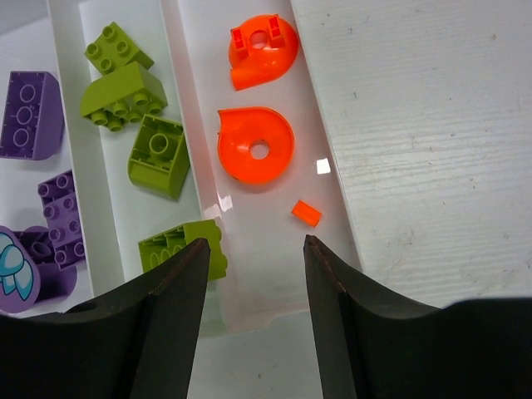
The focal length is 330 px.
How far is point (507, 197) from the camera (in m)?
0.187
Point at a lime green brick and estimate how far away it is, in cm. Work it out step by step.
Pixel: (160, 164)
Edges: (150, 189), (173, 121)
Apparent size = sqrt((173 - 150)**2 + (189 - 121)**2) = 72 px
Physical size ~ 4.6 cm
Depth = focal length * physical size / apparent size = 330 * 4.6 / 72 = 21.1 cm
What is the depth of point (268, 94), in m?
0.218
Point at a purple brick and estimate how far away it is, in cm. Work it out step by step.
Pixel: (34, 124)
Edges: (29, 158), (37, 71)
Apparent size = sqrt((37 - 29)**2 + (158 - 71)**2) = 87 px
Physical size ~ 6.2 cm
Depth = focal length * physical size / apparent size = 330 * 6.2 / 87 = 23.5 cm
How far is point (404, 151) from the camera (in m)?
0.201
